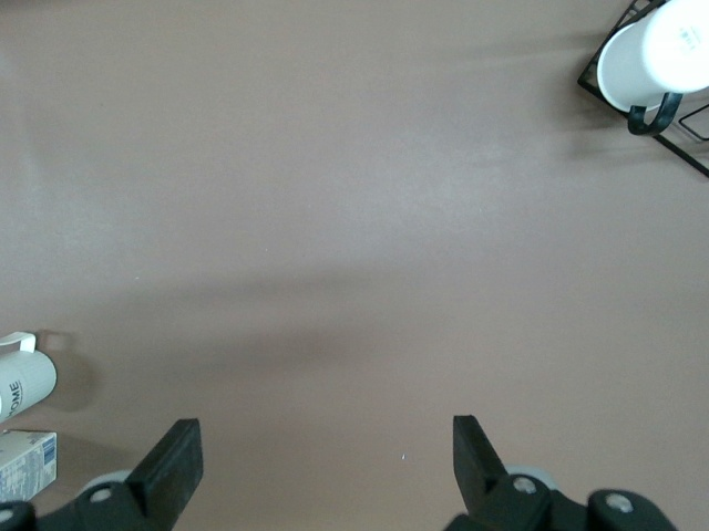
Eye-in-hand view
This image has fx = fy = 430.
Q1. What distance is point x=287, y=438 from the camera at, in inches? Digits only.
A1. 23.5

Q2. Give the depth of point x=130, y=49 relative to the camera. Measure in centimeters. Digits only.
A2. 55.1

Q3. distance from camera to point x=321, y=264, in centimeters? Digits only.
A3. 57.2

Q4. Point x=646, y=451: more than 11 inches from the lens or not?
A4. Yes.

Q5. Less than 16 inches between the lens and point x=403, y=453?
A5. No.

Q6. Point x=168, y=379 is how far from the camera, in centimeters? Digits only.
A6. 59.3

